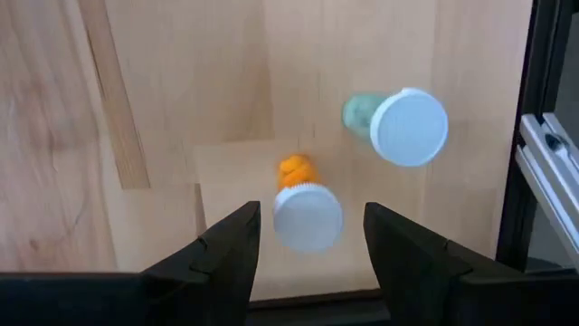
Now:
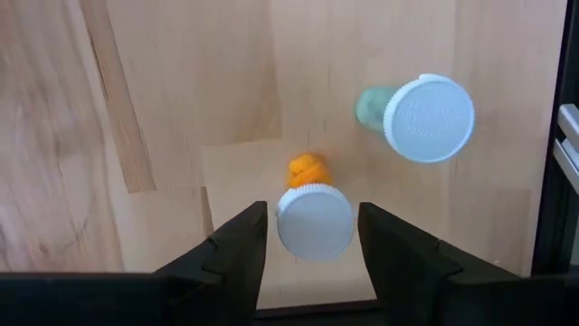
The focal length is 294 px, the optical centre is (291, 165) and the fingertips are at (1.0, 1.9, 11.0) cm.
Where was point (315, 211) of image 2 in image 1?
[307, 208]
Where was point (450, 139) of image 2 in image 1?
[427, 146]
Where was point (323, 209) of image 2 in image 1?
[315, 206]
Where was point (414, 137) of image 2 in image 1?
[397, 143]
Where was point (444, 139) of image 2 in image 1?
[422, 146]
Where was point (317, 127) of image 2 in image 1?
[307, 130]
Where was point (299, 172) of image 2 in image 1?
[290, 171]
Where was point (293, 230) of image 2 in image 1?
[288, 226]
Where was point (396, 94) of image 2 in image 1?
[381, 106]
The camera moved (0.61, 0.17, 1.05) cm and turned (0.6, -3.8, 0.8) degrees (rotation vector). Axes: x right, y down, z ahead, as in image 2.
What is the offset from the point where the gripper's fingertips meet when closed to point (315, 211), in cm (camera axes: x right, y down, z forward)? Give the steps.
Match in image 1: (307, 208)
Lens distortion: small, but there's too little parallax to triangulate reliably
Depth by eye ≈ 9.9 cm
Right of the camera = (x - centre x) · depth / focal length = (315 - 291) · 9.9 / 294 = 0.8 cm
Down from the camera = (y - centre y) · depth / focal length = (211 - 165) · 9.9 / 294 = 1.5 cm
From the fingertips = (right, down, depth) - fingertips = (0.8, 1.5, 9.9) - (1.0, 1.9, 11.0) = (-0.2, -0.4, -1.1) cm
Between the fingers? yes
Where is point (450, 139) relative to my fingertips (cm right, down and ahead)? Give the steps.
Match in image 1: (427, 146)
Lens distortion: small
Without the rotation = (427, 146) rotated by (-0.6, 3.8, -0.8) degrees = (451, 146)
Parallax in y = 146 - 139 = 7 px, too small to triangulate
Depth by eye ≈ 9.4 cm
Right of the camera = (x - centre x) · depth / focal length = (450 - 291) · 9.4 / 294 = 5.1 cm
Down from the camera = (y - centre y) · depth / focal length = (139 - 165) · 9.4 / 294 = -0.8 cm
From the fingertips = (right, down, depth) - fingertips = (5.1, -0.8, 9.4) - (1.0, 1.9, 11.0) = (4.1, -2.7, -1.6) cm
Between the fingers? no
